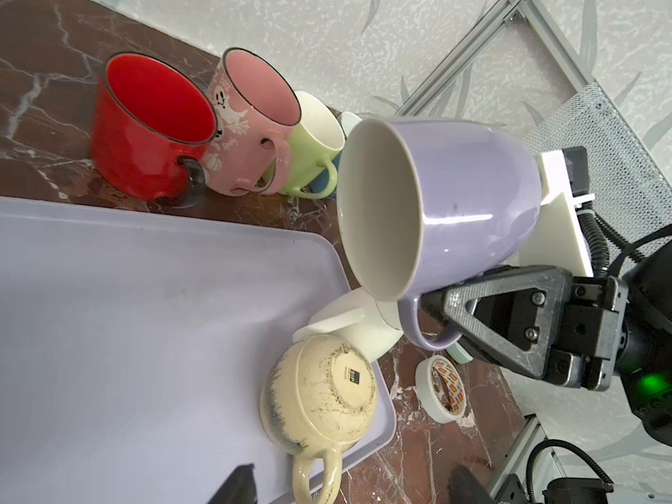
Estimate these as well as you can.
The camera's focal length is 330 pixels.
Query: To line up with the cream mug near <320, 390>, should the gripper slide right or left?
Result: Left
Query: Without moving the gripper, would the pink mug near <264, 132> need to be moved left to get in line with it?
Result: No
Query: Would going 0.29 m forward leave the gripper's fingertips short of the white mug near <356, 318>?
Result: No
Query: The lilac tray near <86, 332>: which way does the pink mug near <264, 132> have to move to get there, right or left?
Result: Left
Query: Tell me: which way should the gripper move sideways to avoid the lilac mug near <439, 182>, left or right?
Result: Left
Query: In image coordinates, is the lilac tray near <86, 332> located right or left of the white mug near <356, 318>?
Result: Left
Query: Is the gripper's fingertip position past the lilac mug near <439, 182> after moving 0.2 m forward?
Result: Yes
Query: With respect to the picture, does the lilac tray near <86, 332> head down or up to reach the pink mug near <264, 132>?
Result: Up
